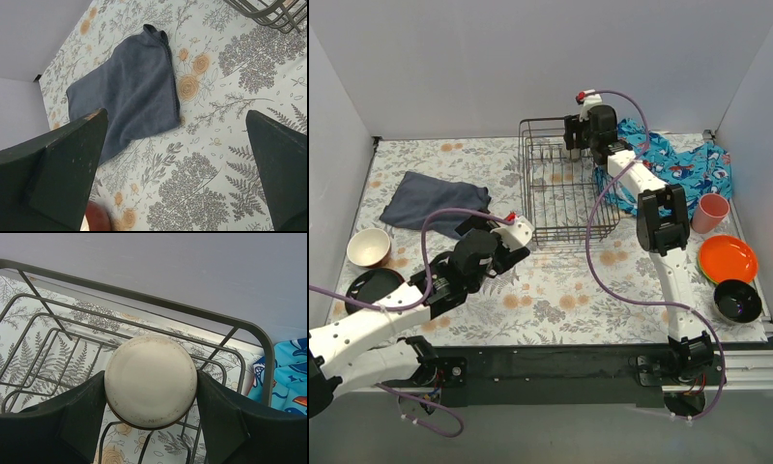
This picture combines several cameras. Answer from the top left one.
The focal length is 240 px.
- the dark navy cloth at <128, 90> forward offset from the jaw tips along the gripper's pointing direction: 19.0 cm
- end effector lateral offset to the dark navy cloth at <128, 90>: left 9.0 cm
